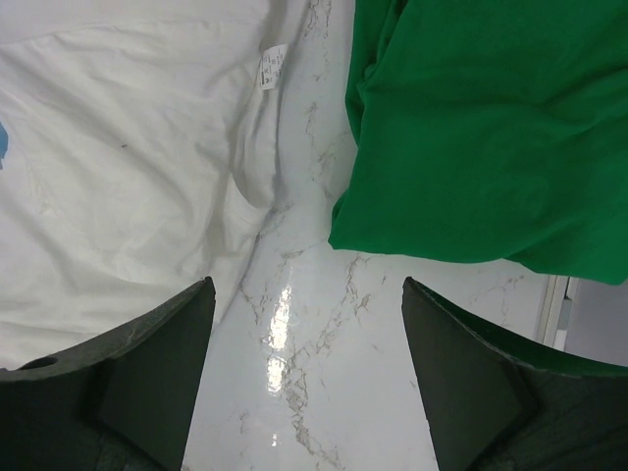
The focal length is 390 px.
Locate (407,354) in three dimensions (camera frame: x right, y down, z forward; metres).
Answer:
(0.076, 0.094, 0.303)

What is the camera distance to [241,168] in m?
0.265

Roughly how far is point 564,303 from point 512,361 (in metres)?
0.317

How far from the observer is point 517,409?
0.066m

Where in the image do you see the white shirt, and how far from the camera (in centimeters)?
[117, 167], 24.8 centimeters

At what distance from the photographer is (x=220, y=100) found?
253 millimetres

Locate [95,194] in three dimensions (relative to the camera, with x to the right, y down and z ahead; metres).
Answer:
(-0.142, -0.027, 0.250)

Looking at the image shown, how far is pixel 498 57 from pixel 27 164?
301 millimetres

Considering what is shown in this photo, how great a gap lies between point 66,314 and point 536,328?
36.0cm

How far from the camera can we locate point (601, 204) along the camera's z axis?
0.248m

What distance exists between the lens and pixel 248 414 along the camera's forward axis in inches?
11.67

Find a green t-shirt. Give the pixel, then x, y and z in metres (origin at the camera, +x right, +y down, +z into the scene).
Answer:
[491, 128], at (0.106, -0.064, 0.225)

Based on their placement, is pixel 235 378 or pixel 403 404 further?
pixel 403 404

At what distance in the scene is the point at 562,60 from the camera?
9.10 inches

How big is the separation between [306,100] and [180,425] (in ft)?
0.706

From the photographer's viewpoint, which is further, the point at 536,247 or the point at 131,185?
the point at 536,247

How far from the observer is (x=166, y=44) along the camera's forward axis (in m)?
0.238

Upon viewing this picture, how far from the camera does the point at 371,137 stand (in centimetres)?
21.9

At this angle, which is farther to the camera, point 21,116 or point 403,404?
point 403,404
